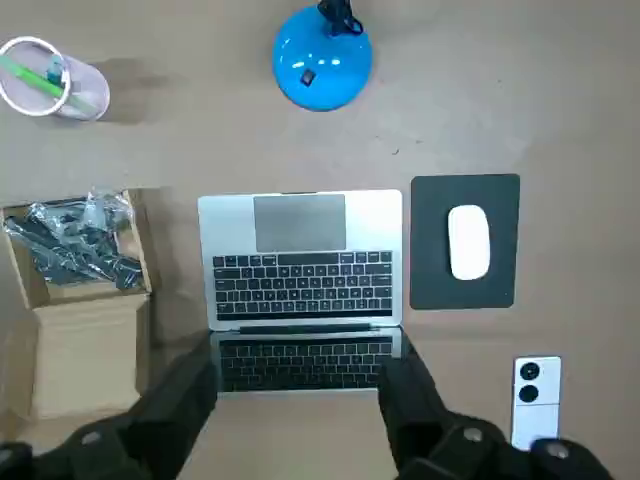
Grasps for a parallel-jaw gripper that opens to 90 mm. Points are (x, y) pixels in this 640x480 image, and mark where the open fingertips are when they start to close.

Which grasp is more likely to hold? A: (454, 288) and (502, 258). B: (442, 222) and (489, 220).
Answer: B

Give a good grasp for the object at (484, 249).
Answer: [[440, 244], [491, 239]]

